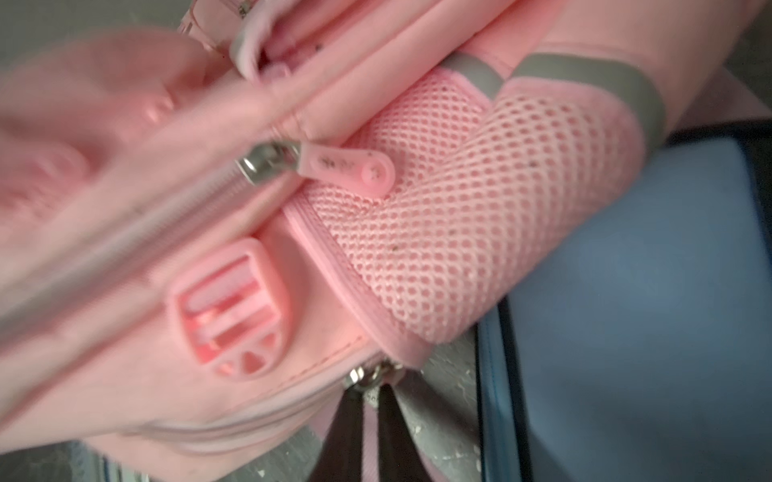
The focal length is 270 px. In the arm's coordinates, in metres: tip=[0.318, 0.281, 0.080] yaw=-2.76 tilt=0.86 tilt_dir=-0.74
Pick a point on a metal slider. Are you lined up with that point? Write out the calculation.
Metal slider: pixel (367, 377)
Spot straight below the gripper: (423, 367)
Error right in the image ≈ 0.004 m
Error up in the image ≈ 0.007 m (measured in the arm's xy plane; from this camera angle, the point appears below the landing spot)
Image right, in the arm's axes = (cos(yaw), sin(yaw)) = (cos(-2.76), sin(-2.76)) = (-0.928, -0.372)
Image up, in the arm's axes = (-sin(yaw), cos(yaw)) = (0.372, -0.928)
Move = error right × image right + error up × image up = 0.004 × (-0.928, -0.372) + 0.007 × (0.372, -0.928) = (-0.001, -0.008) m
Target = tip + move = (0.318, 0.281) + (-0.001, -0.008) = (0.317, 0.273) m
Length of the move = √((-0.001)² + (-0.008)²) = 0.008 m
Lined up (within 0.02 m)? 0.008 < 0.02, so yes
